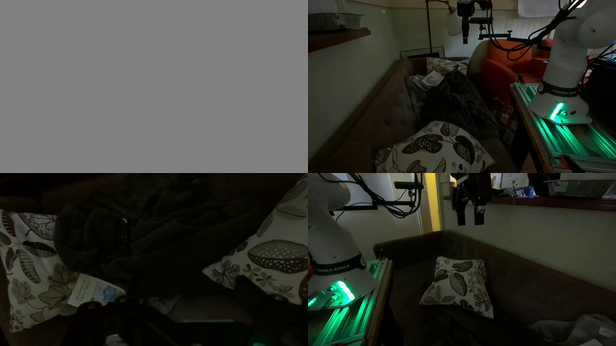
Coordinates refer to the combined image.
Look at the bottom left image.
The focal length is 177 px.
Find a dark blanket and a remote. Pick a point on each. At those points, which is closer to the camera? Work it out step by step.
Dark blanket: pixel (173, 235), depth ≈ 61.3 cm
Remote: pixel (123, 238), depth ≈ 67.9 cm
Compare the depths: 61.3 < 67.9
Answer: dark blanket
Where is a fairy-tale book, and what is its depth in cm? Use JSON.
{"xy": [94, 290], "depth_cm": 65.9}
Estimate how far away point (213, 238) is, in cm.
61.3
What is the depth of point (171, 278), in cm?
71.2
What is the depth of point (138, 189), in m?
0.665
